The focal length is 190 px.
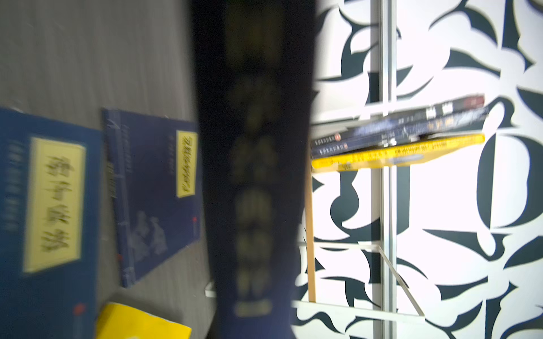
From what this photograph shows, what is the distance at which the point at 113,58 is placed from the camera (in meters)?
0.212

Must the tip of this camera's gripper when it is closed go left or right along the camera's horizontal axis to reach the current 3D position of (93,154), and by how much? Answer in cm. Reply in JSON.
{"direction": "left", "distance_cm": 15.5}

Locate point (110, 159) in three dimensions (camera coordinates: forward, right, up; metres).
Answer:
(0.201, -0.157, 0.012)

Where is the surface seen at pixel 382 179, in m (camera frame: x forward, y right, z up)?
(0.499, 0.324, -0.020)

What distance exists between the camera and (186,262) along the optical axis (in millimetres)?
324

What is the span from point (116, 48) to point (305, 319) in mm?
793

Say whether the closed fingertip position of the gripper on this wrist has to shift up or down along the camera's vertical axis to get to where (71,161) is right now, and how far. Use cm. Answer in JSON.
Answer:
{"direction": "up", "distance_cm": 5.8}

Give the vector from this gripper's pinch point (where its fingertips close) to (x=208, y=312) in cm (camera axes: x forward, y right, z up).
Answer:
(29.0, -10.1, -21.6)

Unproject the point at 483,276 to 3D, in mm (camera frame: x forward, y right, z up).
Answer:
(480, 566, -247)

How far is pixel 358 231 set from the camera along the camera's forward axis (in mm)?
555

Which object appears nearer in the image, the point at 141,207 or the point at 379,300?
the point at 141,207

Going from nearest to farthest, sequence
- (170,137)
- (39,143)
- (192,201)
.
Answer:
(39,143) → (170,137) → (192,201)

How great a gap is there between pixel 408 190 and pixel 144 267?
0.604 metres

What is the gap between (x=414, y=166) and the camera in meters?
0.495

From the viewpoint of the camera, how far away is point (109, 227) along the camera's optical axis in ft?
0.668

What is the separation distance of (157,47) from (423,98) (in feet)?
1.933

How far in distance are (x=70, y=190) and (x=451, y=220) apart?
73.5cm

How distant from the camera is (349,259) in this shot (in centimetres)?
57.3

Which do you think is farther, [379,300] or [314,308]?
[379,300]

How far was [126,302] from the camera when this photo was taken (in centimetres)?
21.8

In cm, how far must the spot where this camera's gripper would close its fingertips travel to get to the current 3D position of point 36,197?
17.5

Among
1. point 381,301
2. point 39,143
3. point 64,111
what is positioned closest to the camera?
point 39,143

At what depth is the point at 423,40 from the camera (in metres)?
0.457

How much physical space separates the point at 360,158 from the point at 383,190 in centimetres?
29.4

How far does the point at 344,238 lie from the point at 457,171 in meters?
0.318

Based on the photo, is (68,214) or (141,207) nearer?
(68,214)

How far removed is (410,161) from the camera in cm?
31.7
